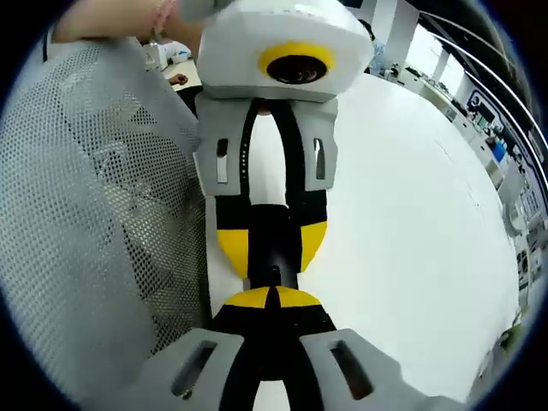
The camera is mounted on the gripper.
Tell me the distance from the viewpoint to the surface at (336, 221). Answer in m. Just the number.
0.190
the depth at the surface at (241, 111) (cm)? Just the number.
9.4
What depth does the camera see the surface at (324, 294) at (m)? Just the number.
0.150
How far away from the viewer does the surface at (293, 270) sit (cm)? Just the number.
14.7
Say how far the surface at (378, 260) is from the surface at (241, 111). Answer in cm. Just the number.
19.5
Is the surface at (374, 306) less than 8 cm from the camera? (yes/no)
No.
